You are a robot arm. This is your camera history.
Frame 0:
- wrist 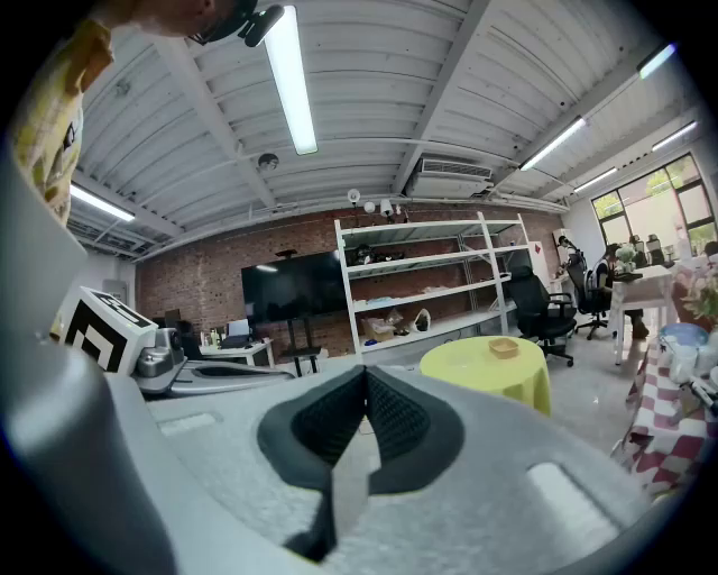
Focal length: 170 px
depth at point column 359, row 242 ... 2.23 metres
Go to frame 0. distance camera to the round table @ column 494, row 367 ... 0.58 metres
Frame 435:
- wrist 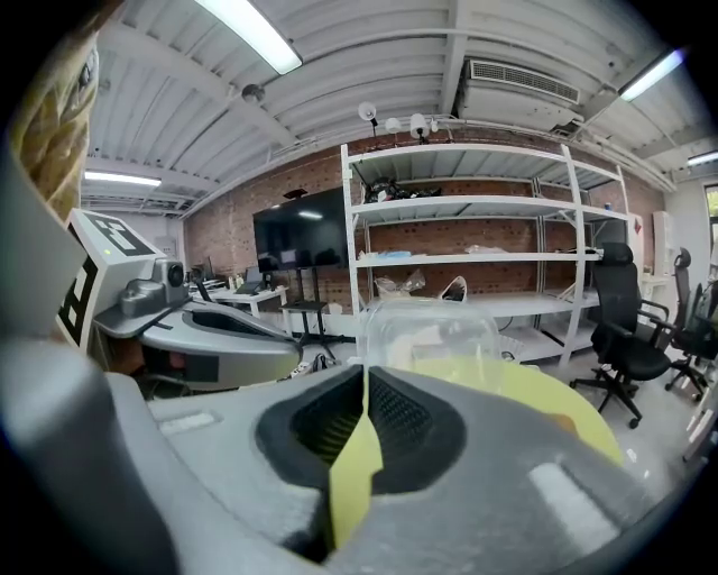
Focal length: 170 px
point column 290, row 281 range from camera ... 2.25 metres
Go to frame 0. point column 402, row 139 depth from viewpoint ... 1.50 metres
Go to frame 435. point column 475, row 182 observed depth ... 1.50 metres
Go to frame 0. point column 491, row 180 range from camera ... 2.46 metres
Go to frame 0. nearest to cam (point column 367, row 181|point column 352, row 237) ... point column 352, row 237
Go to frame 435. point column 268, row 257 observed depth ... 1.83 metres
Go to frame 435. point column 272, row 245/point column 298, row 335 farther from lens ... point column 298, row 335
